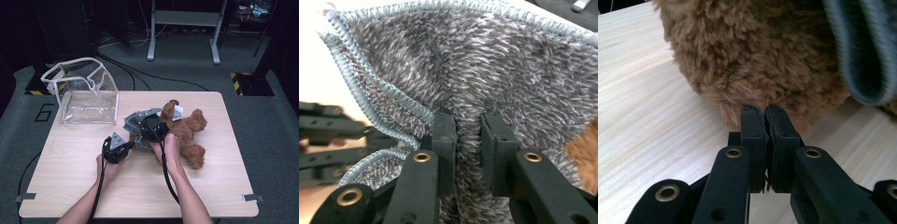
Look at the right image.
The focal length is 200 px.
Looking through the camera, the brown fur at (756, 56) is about 9.7 centimetres away.
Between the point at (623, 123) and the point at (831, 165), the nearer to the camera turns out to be the point at (831, 165).
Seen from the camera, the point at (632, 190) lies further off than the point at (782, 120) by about 3.3 centimetres.
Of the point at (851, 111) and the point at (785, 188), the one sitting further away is the point at (851, 111).
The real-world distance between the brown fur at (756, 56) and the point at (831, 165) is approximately 5.9 centimetres.
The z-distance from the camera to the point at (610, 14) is 30.9 centimetres.
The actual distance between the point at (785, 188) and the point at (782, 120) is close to 2.7 centimetres.
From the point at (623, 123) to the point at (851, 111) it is 17.9 centimetres.
